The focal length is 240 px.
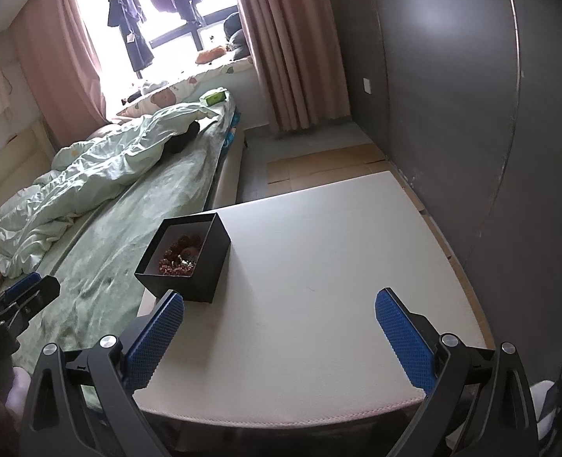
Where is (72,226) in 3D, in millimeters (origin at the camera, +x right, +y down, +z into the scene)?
(-760, -3, 632)

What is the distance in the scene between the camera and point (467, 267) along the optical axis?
0.628m

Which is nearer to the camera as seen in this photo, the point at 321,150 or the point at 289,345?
the point at 289,345

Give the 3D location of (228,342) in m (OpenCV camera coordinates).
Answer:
(-0.061, 0.133, 0.256)

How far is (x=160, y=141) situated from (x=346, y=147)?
1.100 metres

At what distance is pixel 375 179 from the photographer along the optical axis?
401mm

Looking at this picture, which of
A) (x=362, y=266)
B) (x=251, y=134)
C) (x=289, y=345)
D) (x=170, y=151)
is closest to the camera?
(x=289, y=345)

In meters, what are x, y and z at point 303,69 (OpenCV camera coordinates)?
(0.151, -1.046, 1.333)

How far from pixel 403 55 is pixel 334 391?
3.414 feet

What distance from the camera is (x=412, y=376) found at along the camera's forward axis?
66 millimetres

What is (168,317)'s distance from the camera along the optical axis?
90mm

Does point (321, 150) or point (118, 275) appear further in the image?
point (321, 150)

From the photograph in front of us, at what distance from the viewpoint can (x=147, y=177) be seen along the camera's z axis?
68.6 centimetres

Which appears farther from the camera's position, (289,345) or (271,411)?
(289,345)

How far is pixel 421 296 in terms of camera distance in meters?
0.234

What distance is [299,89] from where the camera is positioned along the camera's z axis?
142.2 centimetres

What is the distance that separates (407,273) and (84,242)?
2.432 feet

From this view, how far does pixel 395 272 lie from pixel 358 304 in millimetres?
63

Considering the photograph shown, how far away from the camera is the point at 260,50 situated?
4.076ft

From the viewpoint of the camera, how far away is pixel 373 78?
3.363 feet

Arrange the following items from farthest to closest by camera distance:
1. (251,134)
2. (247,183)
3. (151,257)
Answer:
1. (251,134)
2. (247,183)
3. (151,257)

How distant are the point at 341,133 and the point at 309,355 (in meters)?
1.594

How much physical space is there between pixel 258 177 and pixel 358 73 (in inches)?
35.63
